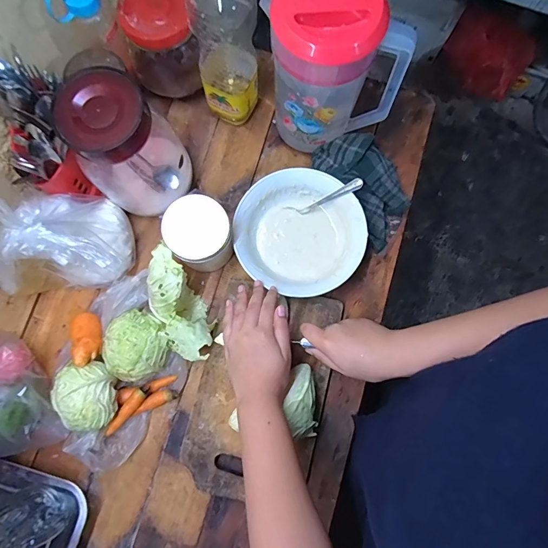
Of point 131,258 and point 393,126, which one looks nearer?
point 131,258

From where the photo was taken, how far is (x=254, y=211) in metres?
0.558

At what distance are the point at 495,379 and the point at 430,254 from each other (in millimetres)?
1175

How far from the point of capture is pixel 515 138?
146.1cm

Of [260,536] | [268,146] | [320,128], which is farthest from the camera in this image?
[268,146]

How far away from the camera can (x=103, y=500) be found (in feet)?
1.702

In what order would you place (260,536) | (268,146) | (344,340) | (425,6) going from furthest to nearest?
(425,6), (268,146), (344,340), (260,536)

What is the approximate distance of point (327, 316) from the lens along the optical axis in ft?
1.802

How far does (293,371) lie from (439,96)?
1.416 metres

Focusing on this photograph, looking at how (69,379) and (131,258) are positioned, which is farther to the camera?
(131,258)

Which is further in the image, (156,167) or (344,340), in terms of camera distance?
(156,167)

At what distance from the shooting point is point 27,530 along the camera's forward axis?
0.449 meters

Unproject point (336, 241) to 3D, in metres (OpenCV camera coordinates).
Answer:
(0.094, -0.049, 0.561)

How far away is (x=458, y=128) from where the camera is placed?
1.442 meters

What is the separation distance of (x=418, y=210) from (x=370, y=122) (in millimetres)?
910

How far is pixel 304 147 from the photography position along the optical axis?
1.903 ft

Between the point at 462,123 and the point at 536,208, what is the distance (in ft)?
1.395

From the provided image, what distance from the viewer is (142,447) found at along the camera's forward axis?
1.741 feet

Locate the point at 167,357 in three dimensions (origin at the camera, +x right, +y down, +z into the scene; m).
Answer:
(-0.155, 0.122, 0.538)

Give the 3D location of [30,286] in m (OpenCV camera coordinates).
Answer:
(-0.356, 0.018, 0.540)

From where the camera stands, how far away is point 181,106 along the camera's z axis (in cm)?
61.8

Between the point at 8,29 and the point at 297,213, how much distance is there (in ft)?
1.478

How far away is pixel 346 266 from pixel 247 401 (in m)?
0.231
